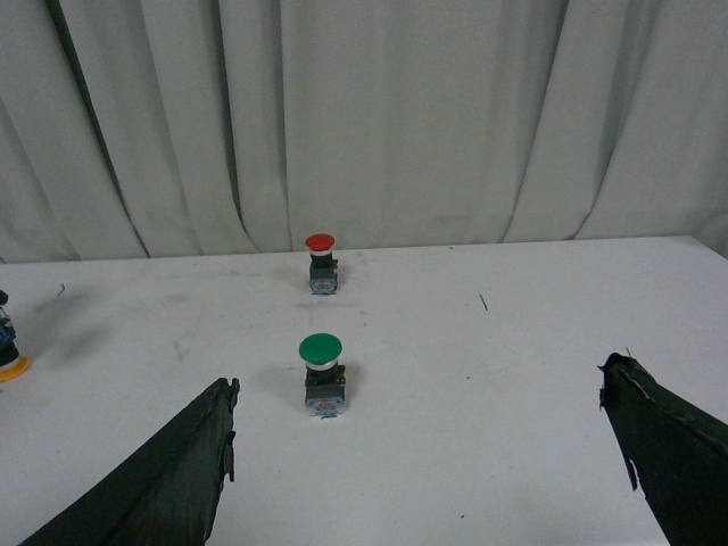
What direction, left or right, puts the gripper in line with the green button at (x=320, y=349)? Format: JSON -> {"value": "left"}
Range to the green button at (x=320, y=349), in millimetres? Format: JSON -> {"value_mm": 418}
